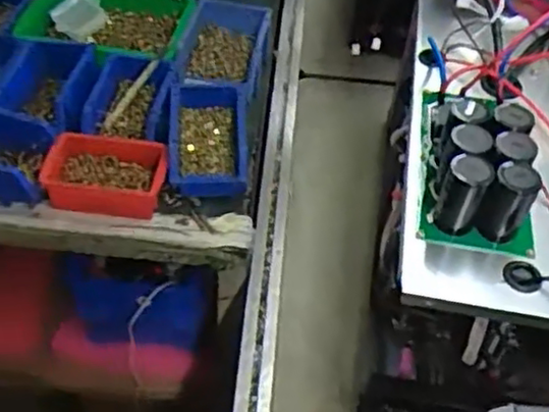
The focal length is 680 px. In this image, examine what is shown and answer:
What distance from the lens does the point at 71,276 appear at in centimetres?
102.7

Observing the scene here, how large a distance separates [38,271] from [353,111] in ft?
1.779

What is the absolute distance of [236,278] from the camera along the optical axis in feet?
2.872

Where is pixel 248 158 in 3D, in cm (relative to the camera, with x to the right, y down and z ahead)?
(-3.6, -6.4, 92.1)

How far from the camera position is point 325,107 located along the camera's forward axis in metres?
1.082

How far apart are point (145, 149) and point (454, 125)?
1.463 feet

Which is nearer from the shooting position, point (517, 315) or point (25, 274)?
point (517, 315)

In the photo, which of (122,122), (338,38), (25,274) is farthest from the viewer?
(338,38)

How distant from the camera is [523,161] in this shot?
1.741 ft

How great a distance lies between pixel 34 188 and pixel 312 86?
0.474 metres

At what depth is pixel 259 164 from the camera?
96.9 centimetres

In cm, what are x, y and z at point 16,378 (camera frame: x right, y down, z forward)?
(-40.7, 27.3, 107.9)

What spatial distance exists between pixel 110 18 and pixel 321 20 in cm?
35.3

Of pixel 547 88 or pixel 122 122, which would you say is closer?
pixel 547 88

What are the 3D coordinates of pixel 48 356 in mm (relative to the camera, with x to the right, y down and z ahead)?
(-355, 236, 1071)

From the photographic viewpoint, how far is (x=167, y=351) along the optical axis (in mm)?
1094

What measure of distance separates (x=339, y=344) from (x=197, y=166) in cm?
29.4

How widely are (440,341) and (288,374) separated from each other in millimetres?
186

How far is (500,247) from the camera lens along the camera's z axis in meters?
0.562

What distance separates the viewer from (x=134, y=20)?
1096 millimetres

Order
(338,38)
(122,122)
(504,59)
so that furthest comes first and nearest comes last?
(338,38)
(122,122)
(504,59)

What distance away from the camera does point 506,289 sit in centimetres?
54.0

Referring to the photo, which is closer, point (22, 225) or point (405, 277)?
point (405, 277)
